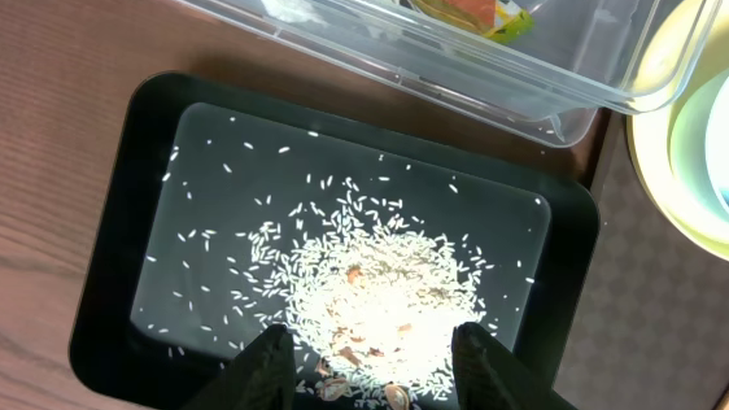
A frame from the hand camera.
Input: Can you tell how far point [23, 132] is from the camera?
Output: Around 27.2 cm.
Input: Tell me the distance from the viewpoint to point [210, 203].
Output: Around 27.1 cm.
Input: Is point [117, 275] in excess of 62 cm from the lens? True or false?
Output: False.
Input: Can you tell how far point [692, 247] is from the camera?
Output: Around 27.0 cm.
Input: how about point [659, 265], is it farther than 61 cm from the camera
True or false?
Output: False.
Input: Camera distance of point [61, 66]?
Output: Around 26.9 cm.
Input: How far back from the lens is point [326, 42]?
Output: Around 26.0 cm.
